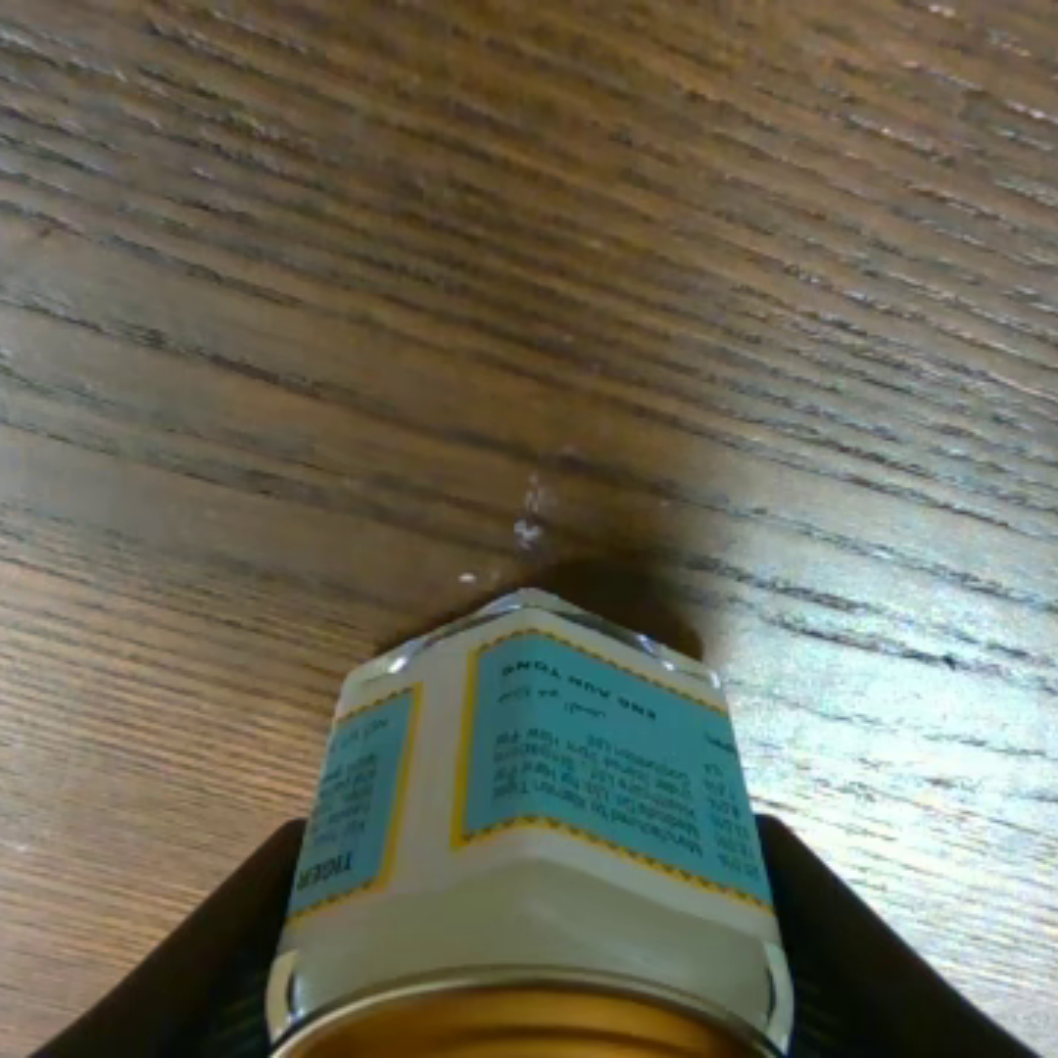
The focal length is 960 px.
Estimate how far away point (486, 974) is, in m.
0.06
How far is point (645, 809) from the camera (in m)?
0.07
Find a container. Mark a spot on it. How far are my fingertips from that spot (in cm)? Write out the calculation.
Where the fingertips would meet: at (533, 868), depth ≈ 9.5 cm
Container: at (533, 897), depth ≈ 6.6 cm
Forward = object depth − fingertip depth = 6.6 − 9.5 = -2.9 cm
Right of the fingertips ≈ 0.0 cm
Down from the fingertips ≈ -0.8 cm
Distance = √(forward² + right² + down²) = √((-2.9)² + 0.0² + (-0.8)²) = 3.0 cm
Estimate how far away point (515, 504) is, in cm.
9.2
